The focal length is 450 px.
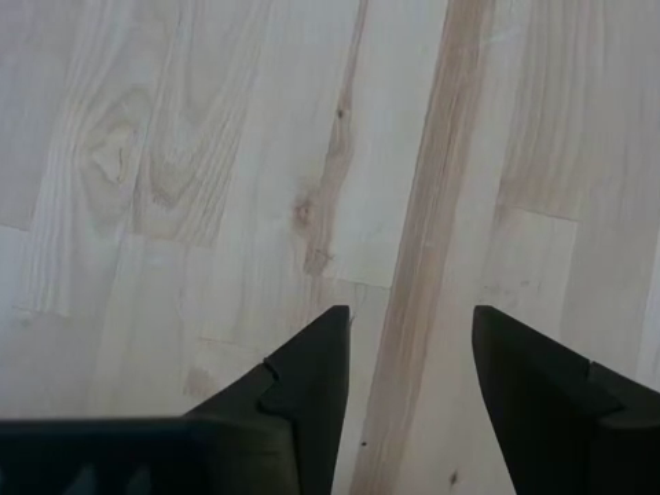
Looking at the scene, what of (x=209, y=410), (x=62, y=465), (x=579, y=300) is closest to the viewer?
(x=62, y=465)

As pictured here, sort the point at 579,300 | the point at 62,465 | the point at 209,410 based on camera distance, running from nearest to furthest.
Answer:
1. the point at 62,465
2. the point at 209,410
3. the point at 579,300

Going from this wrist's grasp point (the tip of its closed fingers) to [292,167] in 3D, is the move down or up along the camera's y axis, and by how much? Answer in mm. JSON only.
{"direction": "up", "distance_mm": 62}

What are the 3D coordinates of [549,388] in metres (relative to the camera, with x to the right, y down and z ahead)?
(0.034, 0.022, 0.066)

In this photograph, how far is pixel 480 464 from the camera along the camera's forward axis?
0.740 ft

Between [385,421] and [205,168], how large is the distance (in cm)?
16.1

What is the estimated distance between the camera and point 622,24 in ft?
0.77

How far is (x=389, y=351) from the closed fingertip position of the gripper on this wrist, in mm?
128

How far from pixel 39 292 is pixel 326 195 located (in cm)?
15.3

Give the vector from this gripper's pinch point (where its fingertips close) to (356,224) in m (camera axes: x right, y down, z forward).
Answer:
(-0.007, -0.032, 0.126)

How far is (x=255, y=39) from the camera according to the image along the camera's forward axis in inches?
9.45

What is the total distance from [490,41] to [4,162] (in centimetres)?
26.1

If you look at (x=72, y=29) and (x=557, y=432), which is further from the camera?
(x=72, y=29)

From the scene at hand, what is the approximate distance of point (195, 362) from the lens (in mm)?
234

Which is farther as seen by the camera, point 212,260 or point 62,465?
point 212,260

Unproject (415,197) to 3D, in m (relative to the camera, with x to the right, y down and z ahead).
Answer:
(0.046, -0.027, 0.233)

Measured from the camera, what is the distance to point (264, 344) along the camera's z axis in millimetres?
233

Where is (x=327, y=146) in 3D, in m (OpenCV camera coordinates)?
(0.000, -0.053, 0.236)

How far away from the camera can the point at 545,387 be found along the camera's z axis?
67 millimetres

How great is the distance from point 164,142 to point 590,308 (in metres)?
0.24

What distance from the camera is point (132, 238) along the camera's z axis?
0.781ft

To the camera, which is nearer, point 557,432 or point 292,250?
point 557,432

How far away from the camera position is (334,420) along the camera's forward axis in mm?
85

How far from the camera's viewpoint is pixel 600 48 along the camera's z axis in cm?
23.3

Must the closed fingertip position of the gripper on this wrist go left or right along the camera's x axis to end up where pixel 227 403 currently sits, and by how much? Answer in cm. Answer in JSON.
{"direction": "left", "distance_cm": 3.5}

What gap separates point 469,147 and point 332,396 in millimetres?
188

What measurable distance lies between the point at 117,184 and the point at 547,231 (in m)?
0.23
